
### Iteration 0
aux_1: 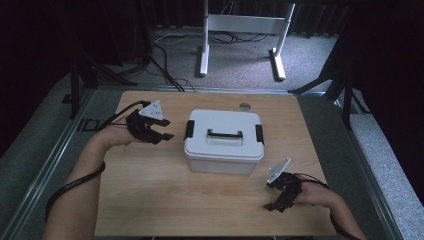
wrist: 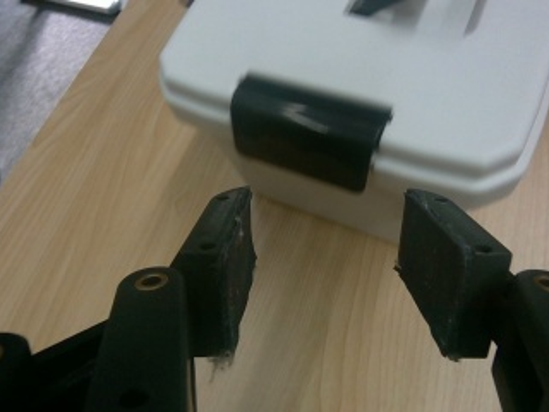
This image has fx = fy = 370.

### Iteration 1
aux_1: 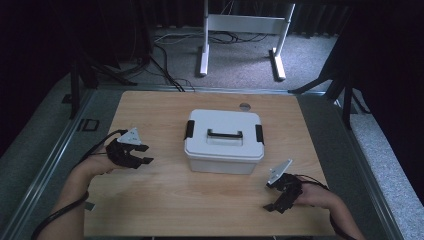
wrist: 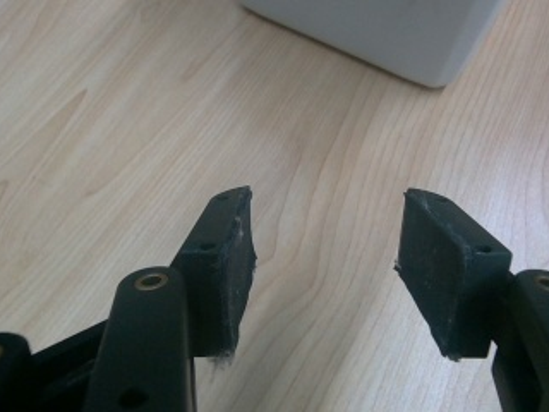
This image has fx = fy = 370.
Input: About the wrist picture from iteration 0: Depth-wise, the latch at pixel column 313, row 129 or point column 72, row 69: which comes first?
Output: The latch at pixel column 313, row 129
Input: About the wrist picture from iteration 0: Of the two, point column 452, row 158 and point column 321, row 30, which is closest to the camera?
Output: Point column 452, row 158
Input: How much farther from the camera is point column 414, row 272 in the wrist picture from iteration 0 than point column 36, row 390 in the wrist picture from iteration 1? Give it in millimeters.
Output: 34 millimetres
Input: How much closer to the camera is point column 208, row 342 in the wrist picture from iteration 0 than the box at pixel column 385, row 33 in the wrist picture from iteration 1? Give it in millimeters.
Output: 116 millimetres
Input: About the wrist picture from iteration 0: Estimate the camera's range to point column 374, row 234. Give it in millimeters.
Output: 272 millimetres
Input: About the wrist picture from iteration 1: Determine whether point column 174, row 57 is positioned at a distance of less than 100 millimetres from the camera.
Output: Nope
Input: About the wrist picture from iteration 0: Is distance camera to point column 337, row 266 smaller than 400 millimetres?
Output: Yep
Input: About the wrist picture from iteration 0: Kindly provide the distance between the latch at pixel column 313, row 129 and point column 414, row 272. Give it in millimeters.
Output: 86 millimetres
